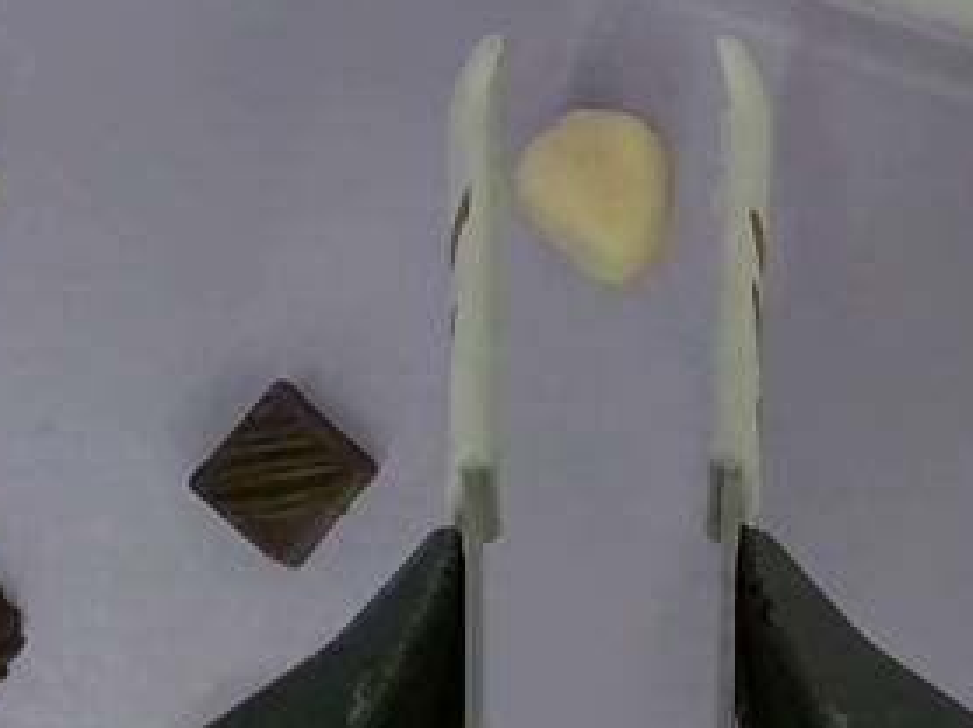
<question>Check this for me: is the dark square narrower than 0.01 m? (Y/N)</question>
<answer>N</answer>
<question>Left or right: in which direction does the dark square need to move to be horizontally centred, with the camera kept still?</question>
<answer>Right</answer>
